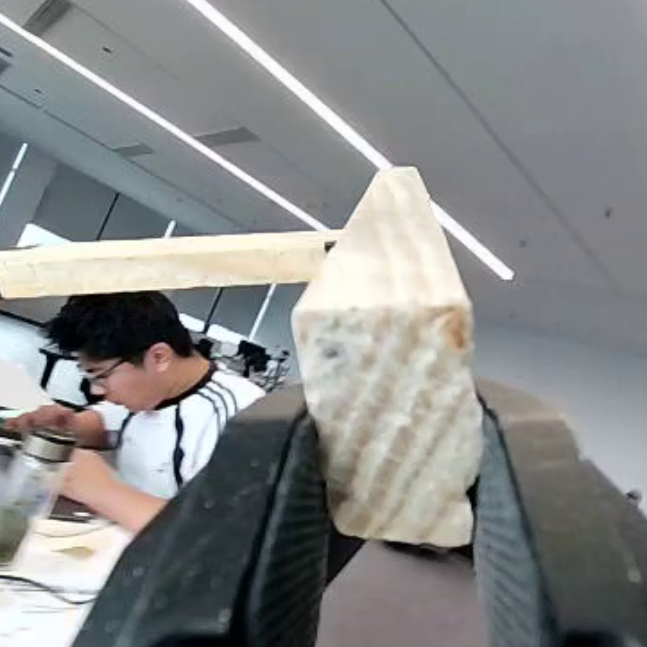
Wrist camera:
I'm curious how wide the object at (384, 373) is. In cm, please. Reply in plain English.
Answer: My estimate is 2.5cm.
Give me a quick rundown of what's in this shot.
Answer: A dark gripper has a piece of pale wood between its jaws, with another wooden bar running off to the left. Behind it, a person in a white top is looking down at a cluttered table. The view is tilted, with long strip lights across the ceiling.
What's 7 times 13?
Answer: 91
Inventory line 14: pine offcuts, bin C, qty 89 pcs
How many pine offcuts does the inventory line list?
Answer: It lists 89 pcs of pine offcuts.
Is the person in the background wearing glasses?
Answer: Yes, they are.
